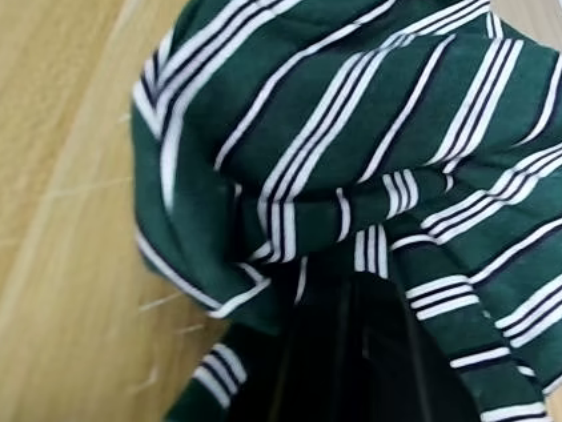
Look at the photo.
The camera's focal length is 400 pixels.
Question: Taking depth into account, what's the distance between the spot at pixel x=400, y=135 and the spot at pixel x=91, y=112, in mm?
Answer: roughly 85 millimeters

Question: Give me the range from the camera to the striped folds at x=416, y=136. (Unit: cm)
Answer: It's roughly 10.8 centimeters from the lens.

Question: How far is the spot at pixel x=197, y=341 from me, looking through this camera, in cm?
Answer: Around 9.9 centimeters.

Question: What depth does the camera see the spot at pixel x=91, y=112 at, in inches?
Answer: The depth is 4.7 inches.

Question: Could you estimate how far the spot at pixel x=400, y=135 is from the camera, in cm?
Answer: I'd say 10.8 centimeters.

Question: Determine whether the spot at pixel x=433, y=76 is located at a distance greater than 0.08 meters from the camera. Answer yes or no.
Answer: Yes.

